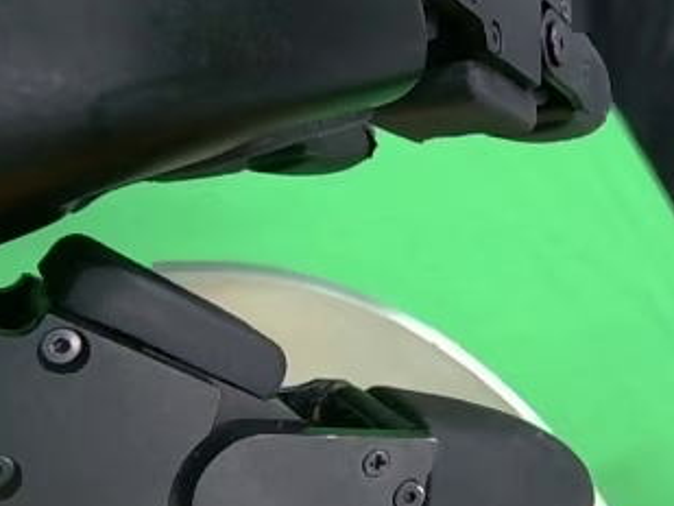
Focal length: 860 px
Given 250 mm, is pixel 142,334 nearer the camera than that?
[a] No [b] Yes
b
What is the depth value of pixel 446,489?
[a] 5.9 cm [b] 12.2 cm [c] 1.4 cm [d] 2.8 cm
b
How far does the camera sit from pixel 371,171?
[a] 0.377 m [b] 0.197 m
a
